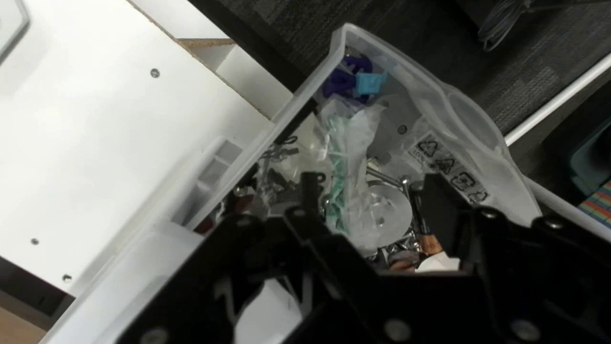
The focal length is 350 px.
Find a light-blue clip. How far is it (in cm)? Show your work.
Pixel: (370, 82)
Endpoints: (356, 84), (381, 84)
Size in the image = 381 - 356 = 25 px
True size ≈ 1.4 cm
Depth = focal length × true size / size in the image = 350 × 1.4 / 25 = 19.6 cm
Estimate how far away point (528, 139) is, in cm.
116.7
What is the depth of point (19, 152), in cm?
32.5
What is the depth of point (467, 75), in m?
1.086
